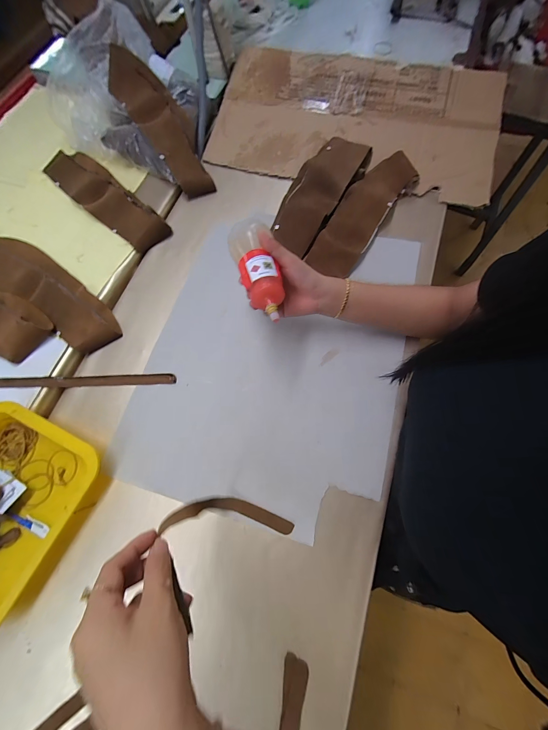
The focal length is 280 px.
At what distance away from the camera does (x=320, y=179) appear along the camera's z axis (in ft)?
1.716

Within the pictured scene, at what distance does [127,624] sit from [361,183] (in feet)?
2.223

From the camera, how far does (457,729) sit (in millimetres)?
810

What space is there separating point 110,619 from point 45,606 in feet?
0.999

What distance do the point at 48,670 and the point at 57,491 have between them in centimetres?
20.4

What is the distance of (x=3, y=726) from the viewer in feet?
1.057

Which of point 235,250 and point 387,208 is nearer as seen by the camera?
point 235,250

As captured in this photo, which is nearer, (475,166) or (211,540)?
(211,540)

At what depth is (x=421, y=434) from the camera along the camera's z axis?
0.398 metres

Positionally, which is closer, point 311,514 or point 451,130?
point 311,514

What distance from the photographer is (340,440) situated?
1.345 ft

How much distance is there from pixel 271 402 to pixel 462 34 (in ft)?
3.240

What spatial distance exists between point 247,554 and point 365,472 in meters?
0.198

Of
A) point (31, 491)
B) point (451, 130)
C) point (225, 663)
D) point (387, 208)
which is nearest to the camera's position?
point (225, 663)

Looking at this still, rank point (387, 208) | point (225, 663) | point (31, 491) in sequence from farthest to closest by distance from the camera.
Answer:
point (387, 208) > point (31, 491) > point (225, 663)

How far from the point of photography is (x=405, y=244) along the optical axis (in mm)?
521

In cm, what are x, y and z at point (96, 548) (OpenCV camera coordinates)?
(-24.6, 25.5, 38.4)

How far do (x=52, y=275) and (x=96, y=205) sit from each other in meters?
0.171

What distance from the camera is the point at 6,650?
1.138 ft

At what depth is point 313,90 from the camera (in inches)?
24.11

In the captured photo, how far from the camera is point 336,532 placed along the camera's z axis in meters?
0.374

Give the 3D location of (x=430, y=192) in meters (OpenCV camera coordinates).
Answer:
(0.309, -0.341, 0.547)

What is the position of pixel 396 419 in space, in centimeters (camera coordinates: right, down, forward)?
(17.6, 7.8, 39.9)
